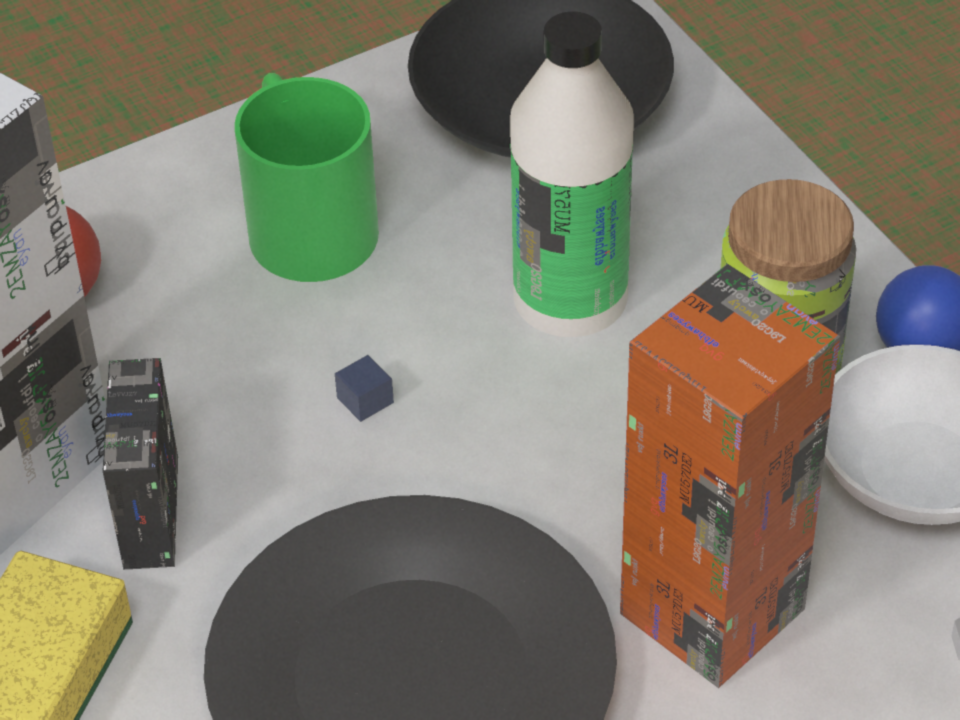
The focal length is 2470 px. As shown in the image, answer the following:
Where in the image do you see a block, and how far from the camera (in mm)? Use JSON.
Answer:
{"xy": [364, 388], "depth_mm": 1349}

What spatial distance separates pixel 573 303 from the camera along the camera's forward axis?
138.1 cm

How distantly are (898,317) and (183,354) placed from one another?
400mm

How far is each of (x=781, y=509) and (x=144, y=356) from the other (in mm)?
409

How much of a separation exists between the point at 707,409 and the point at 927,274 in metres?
0.297

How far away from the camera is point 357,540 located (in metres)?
1.291

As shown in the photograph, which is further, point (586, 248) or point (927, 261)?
point (927, 261)

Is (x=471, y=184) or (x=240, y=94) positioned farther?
(x=240, y=94)

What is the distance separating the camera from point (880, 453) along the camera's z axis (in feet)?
4.378

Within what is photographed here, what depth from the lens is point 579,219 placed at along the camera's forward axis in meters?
1.332

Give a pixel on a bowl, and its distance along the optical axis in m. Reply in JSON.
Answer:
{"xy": [505, 52], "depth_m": 1.557}

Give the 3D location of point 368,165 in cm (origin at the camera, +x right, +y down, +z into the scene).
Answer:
(-6.3, -11.0, 140.2)

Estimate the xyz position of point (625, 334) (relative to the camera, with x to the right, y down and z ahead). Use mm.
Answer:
(83, -14, 1402)

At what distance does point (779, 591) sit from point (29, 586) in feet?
1.237

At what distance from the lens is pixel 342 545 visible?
1.289 m

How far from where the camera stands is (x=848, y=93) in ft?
9.338

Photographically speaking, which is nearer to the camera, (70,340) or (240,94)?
(70,340)

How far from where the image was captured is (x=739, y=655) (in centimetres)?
123.6

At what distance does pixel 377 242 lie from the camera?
4.775 ft
